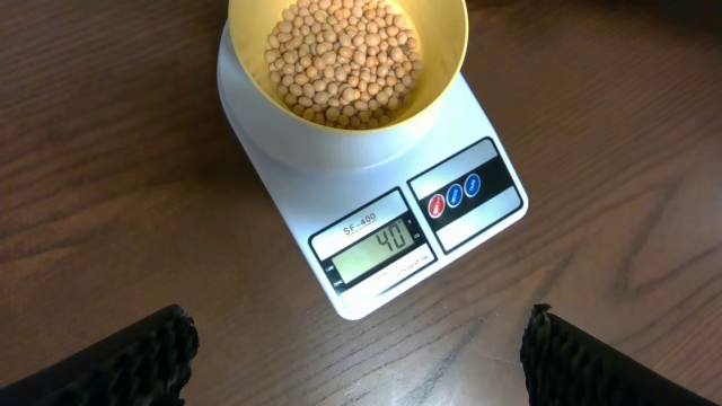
Q: how far r the fingers from the white scale located at x=387, y=220
a) 4.1 cm
b) 14.2 cm
c) 2.2 cm
d) 7.6 cm
A: b
Q: Determine if the end effector, advanced 40 cm along its pointing direction, would still be short of the yellow bowl located at x=437, y=17.
a) Yes
b) No
A: b
Q: how much left or right till im lined up with the yellow bowl located at x=437, y=17
a) right by 4.2 cm
b) left by 4.2 cm
A: a
